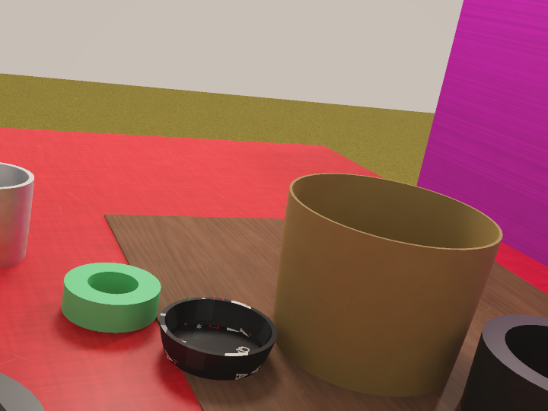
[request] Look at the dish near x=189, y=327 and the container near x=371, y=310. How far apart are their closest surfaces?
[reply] 7 millimeters
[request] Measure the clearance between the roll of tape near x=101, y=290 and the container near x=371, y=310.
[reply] 74 millimeters
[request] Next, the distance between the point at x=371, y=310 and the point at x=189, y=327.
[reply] 121 millimeters
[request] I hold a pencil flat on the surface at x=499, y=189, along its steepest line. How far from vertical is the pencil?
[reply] 0°
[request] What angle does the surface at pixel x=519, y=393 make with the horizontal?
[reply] 90°
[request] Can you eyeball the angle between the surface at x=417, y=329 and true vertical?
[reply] 4°
